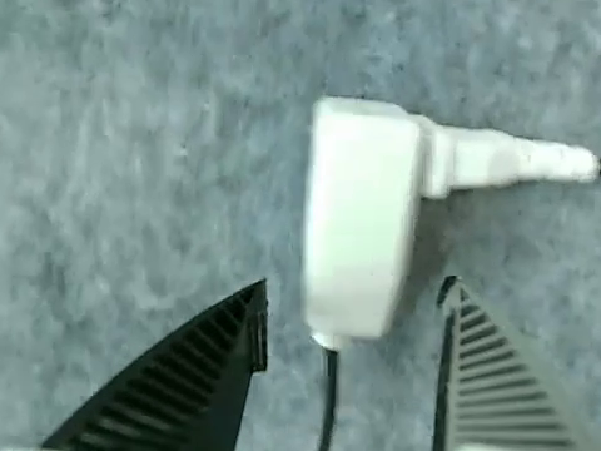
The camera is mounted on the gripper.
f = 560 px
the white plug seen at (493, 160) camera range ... 11.9 centimetres
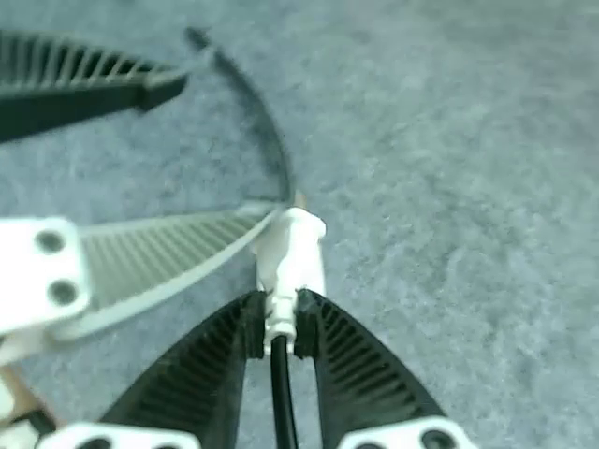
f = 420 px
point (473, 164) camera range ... 21.8 centimetres
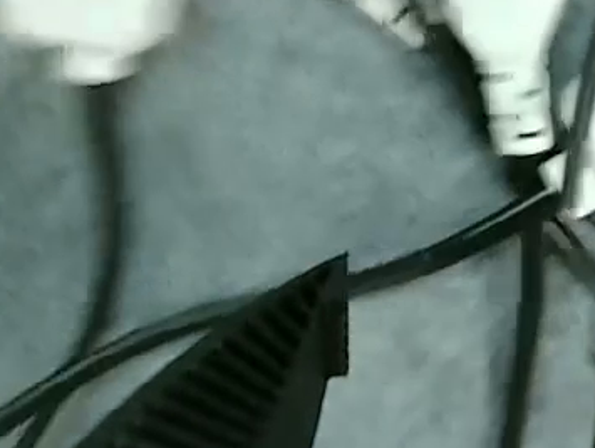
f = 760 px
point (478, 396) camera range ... 16.3 centimetres
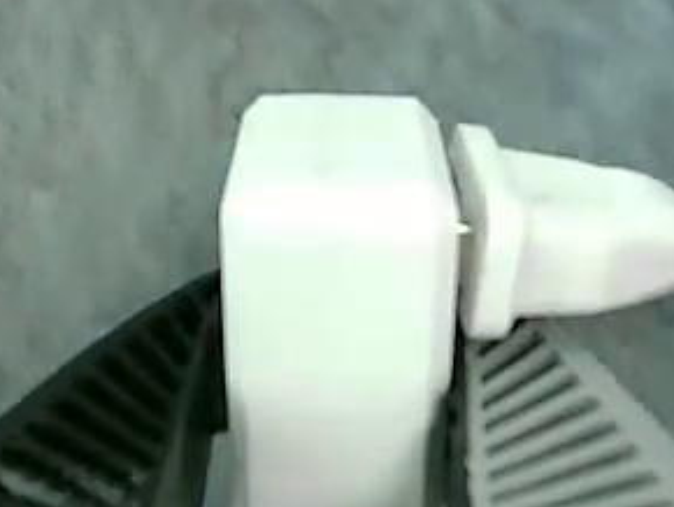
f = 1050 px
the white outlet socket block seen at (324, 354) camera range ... 10.5 centimetres
